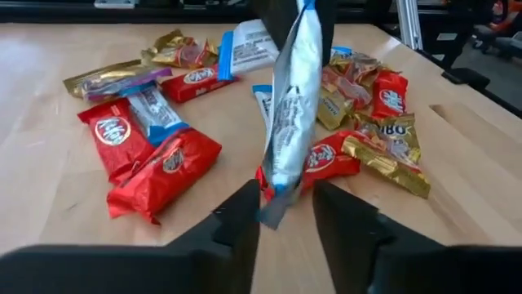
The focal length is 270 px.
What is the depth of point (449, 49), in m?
0.54
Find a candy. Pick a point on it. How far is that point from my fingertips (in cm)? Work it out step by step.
Where the fingertips would meet: at (287, 195), depth ≈ 11.0 cm
Candy: at (182, 159), depth ≈ 16.8 cm
Ahead = object depth − fingertip depth = 16.8 − 11.0 = 5.8 cm
Right of the fingertips ≈ -6.1 cm
Down from the fingertips ≈ -1.3 cm
Total distance = √(ahead² + right² + down²) = √(5.8² + (-6.1)² + (-1.3)²) = 8.5 cm
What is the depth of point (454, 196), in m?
0.19
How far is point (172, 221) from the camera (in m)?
0.15
